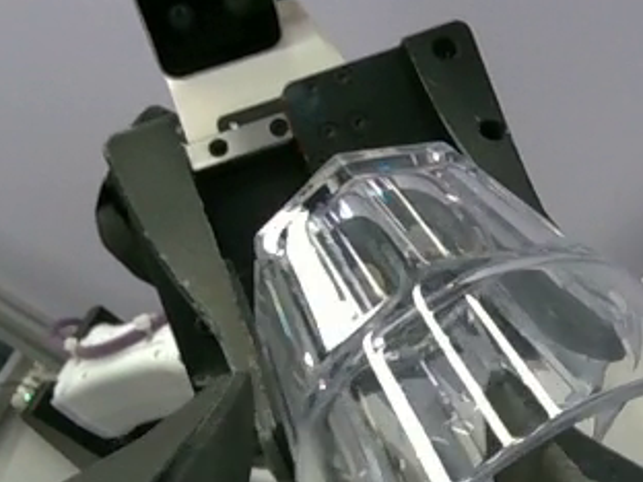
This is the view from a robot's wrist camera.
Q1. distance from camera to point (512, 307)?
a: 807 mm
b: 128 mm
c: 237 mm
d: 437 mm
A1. b

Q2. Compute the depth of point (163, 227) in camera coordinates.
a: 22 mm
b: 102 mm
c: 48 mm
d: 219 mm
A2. d

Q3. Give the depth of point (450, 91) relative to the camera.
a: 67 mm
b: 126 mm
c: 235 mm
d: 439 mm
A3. c

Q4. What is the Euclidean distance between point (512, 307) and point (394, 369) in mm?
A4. 21 mm.

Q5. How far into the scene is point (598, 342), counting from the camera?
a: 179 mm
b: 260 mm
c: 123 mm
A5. c

